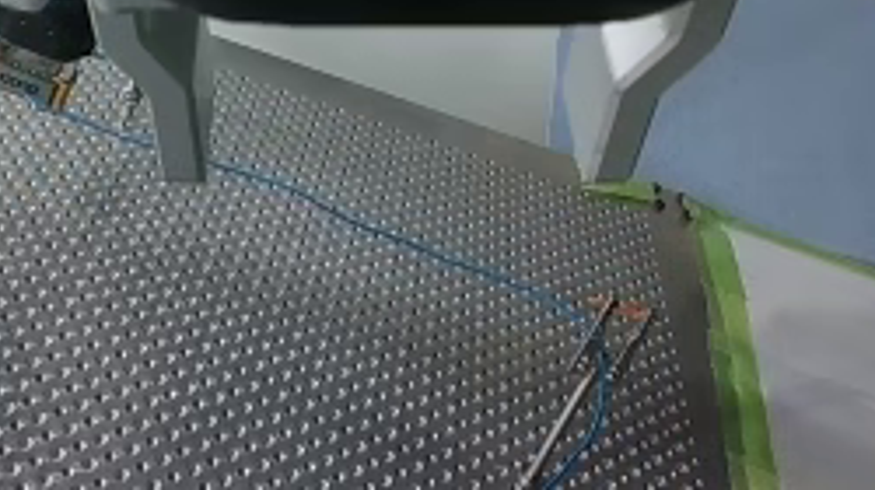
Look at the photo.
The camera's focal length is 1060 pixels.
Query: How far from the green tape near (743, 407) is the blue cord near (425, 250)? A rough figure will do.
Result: 28 cm
